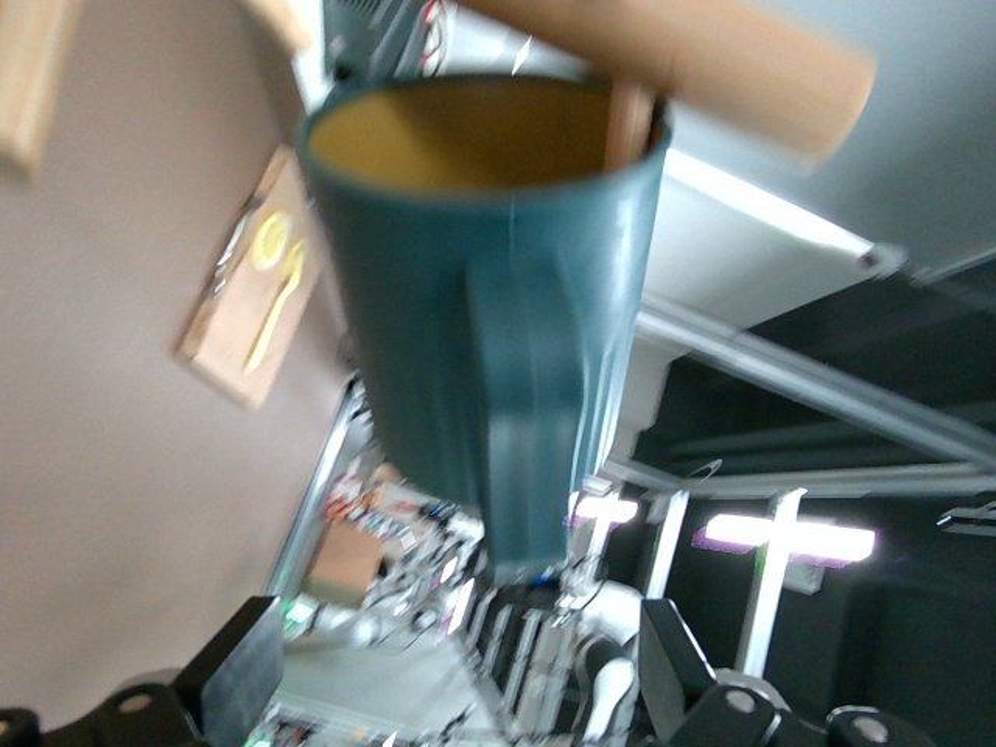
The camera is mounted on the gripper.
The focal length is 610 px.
### For the log: distance between the cup located at x=484, y=312 and the peg located at x=701, y=64, in centimetres? Digits only.
6.6

### The cup is how far from the camera, in centimetres? Digits only.
12.6

### Length of the cup, in centimetres? Digits only.
11.9

### In the real world, how wide is the cup, in centimetres? Digits only.
7.4

### How far does the camera sit from the peg, in centimetres? Digits only.
12.0

